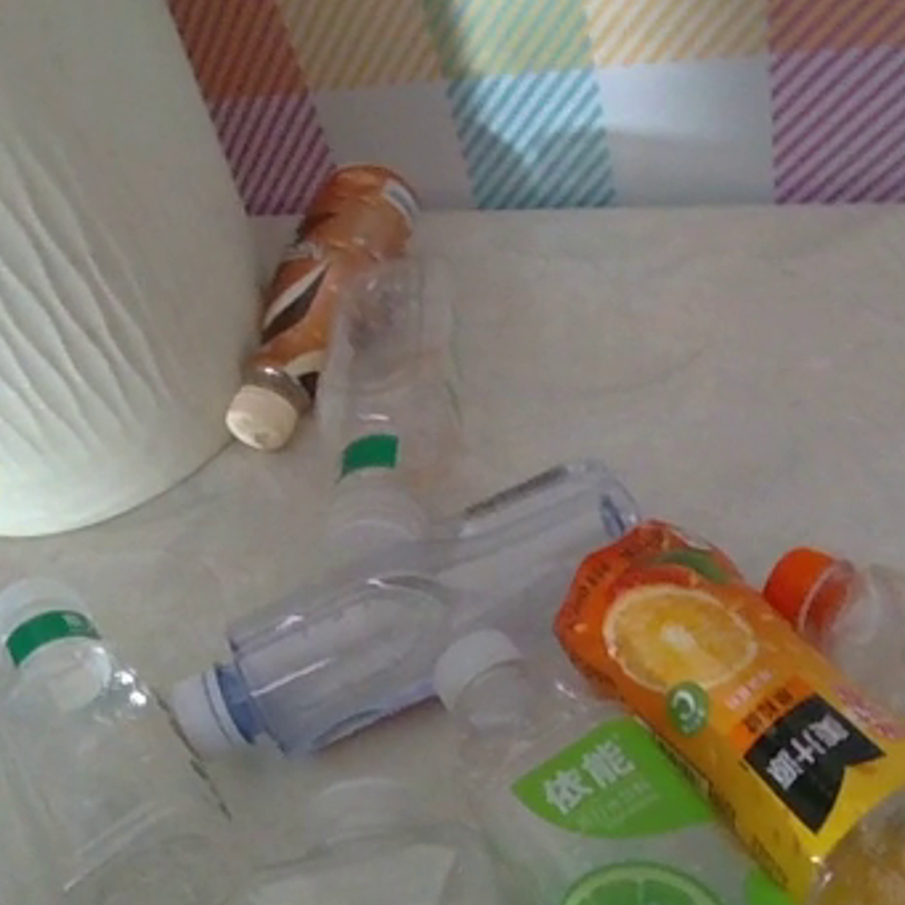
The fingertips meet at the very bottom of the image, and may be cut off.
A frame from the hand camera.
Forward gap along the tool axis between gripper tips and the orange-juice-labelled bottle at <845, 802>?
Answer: 141 millimetres
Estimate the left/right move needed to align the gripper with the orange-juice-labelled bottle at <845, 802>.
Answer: right: 103 millimetres
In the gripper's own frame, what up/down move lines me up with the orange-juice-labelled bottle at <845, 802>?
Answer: down: 115 millimetres
